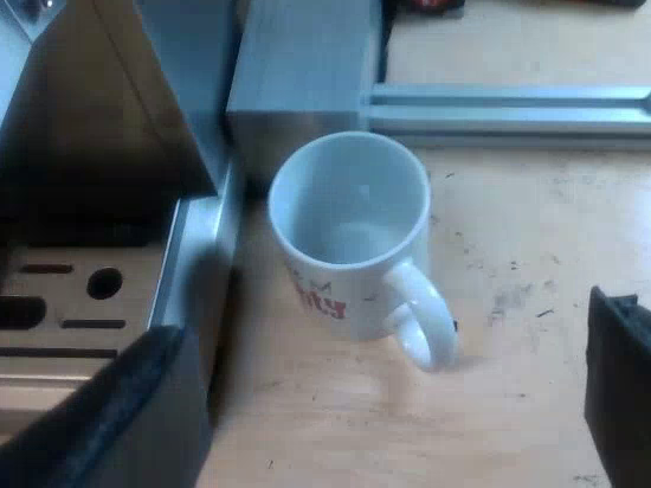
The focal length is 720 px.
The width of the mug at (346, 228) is 6.9 cm.
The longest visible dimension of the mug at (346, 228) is 11.7 cm.
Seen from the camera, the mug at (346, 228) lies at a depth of 42.8 cm.
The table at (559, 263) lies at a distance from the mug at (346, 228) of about 12.9 cm.
